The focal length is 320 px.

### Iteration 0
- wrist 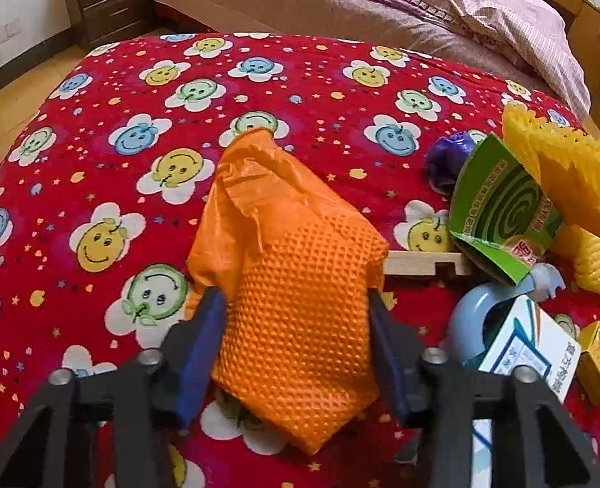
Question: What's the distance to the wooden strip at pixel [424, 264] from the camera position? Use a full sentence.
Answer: The distance between the lens and the wooden strip at pixel [424, 264] is 13.3 cm.

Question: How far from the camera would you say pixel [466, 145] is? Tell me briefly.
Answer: Pixel [466, 145] is at a depth of 15.5 cm.


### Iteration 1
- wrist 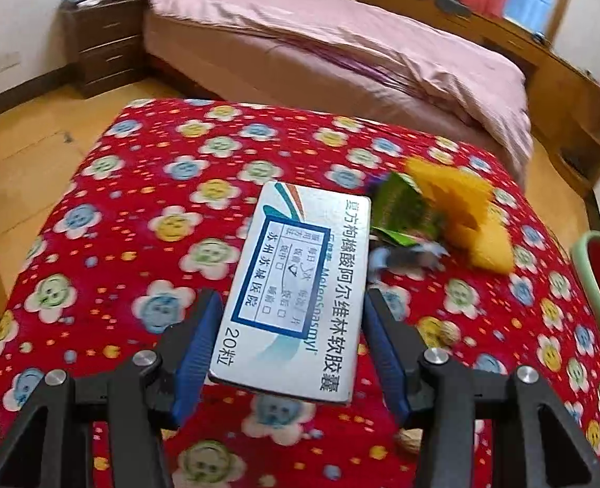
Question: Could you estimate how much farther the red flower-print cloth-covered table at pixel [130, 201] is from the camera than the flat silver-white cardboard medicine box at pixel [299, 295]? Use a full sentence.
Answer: Seen from the camera, the red flower-print cloth-covered table at pixel [130, 201] lies further off than the flat silver-white cardboard medicine box at pixel [299, 295] by about 13.5 cm.

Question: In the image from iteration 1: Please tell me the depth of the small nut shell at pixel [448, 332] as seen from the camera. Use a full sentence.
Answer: The small nut shell at pixel [448, 332] lies at roughly 21.9 cm from the camera.

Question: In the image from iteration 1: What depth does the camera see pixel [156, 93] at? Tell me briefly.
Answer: Pixel [156, 93] appears at a camera distance of 143.4 cm.

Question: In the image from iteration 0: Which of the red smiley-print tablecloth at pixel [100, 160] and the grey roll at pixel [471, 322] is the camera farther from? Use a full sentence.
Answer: Of the red smiley-print tablecloth at pixel [100, 160] and the grey roll at pixel [471, 322], the more distant from the viewpoint is the red smiley-print tablecloth.

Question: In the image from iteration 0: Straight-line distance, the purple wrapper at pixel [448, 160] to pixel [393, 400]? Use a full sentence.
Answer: The distance of the purple wrapper at pixel [448, 160] from pixel [393, 400] is about 13.7 cm.

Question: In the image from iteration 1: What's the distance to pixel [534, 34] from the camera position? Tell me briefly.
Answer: From the lens, pixel [534, 34] is about 197.3 cm away.

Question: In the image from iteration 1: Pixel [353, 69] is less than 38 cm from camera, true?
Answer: No

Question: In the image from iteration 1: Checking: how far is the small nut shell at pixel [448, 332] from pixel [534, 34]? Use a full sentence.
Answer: In the real scene, the small nut shell at pixel [448, 332] and pixel [534, 34] are separated by 343.3 cm, point to point.

